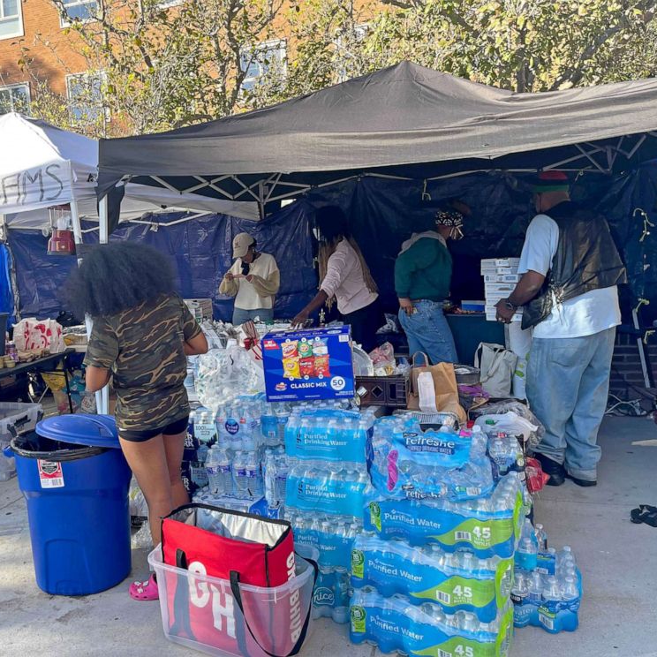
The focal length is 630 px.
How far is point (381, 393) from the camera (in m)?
3.902
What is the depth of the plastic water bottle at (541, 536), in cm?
321.1
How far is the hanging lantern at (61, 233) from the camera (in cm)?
494.9
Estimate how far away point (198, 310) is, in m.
6.961
